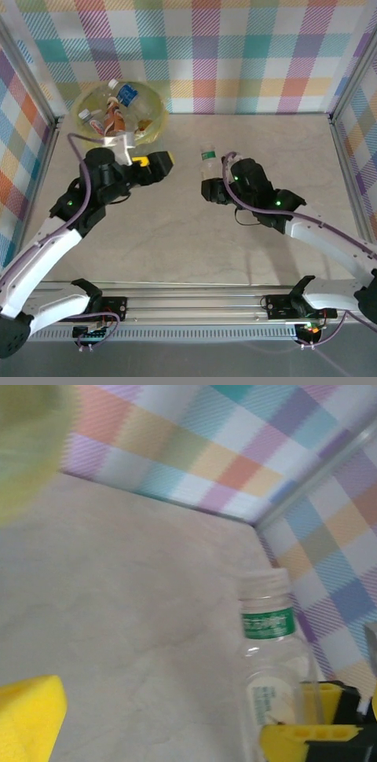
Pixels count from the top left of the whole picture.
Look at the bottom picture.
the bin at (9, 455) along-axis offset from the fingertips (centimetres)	8
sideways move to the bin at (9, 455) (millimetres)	left: 92
